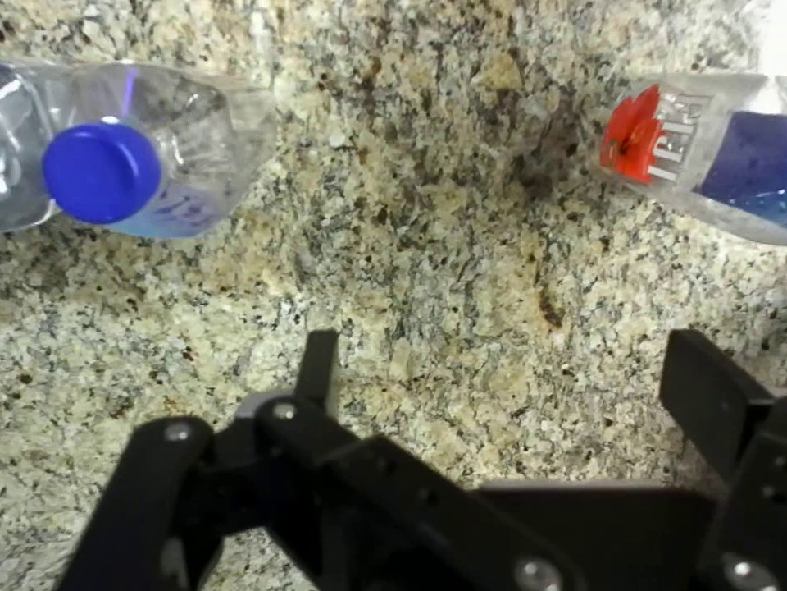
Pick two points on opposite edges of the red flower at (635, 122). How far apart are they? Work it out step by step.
True size ≈ 4.4 cm
Edge pixels: (622, 175), (643, 92)
Apparent size = √((643 - 622)² + (175 - 92)²) = 86 px
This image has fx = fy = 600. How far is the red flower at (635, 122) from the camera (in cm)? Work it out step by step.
Distance = focal length · true size / apparent size = 600 · 4.4 / 86 = 30.7 cm
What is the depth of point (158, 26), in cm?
32.7
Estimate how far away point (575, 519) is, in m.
0.091
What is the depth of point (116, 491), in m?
0.092
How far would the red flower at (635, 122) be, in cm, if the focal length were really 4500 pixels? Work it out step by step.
Distance = focal length · true size / apparent size = 4500 · 4.4 / 86 = 230.2 cm
